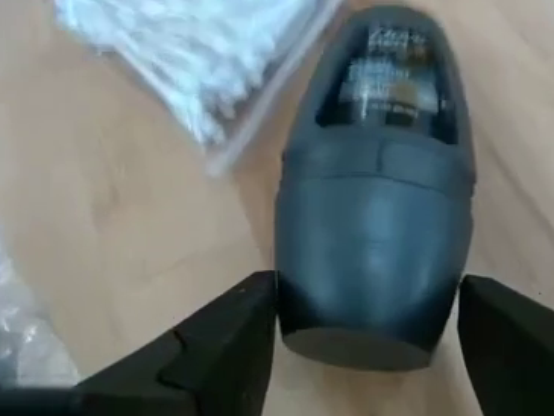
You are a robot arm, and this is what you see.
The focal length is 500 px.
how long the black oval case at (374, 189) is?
Roughly 9.2 cm at its longest.
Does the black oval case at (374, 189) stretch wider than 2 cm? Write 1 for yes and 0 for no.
1
